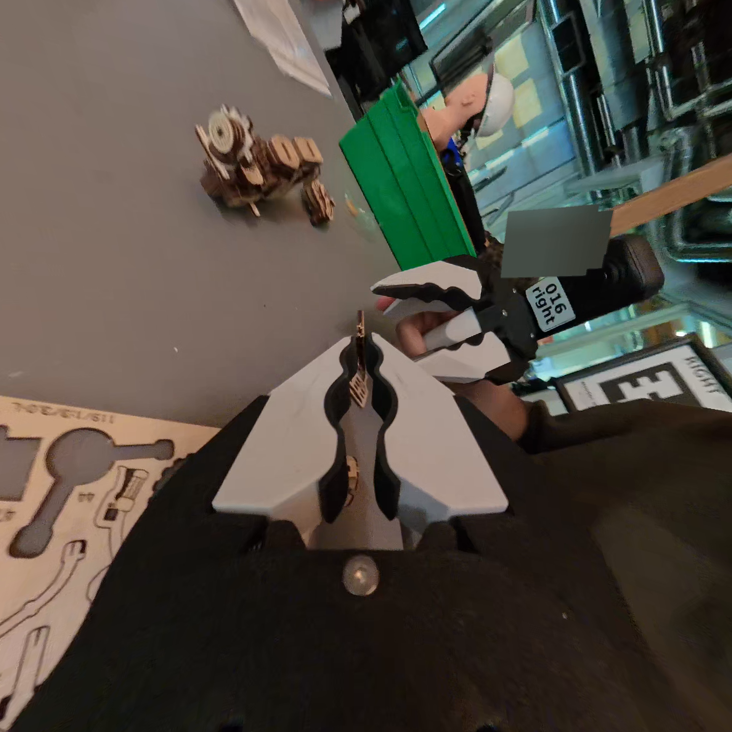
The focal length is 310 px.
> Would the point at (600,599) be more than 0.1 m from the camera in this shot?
No.
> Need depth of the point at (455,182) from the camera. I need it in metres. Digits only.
1.467
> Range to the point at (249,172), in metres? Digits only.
0.167
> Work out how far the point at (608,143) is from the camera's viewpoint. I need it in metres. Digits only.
4.221
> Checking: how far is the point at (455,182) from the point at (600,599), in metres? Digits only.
1.731
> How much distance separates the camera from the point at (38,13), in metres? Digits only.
0.126
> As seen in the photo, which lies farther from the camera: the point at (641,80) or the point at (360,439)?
point at (641,80)
